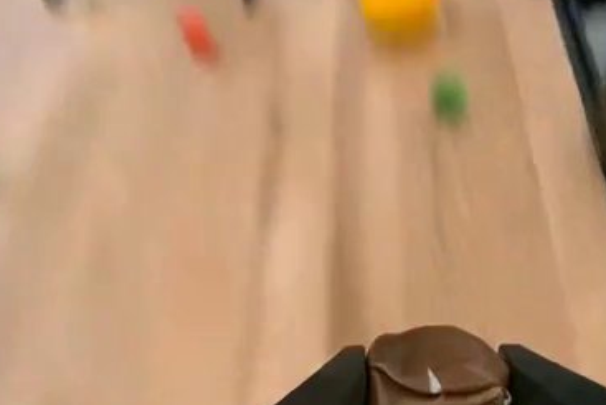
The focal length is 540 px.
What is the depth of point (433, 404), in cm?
8.9
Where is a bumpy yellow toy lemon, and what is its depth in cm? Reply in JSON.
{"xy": [398, 28], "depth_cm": 44.3}
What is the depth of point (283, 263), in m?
0.34
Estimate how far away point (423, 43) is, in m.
0.45
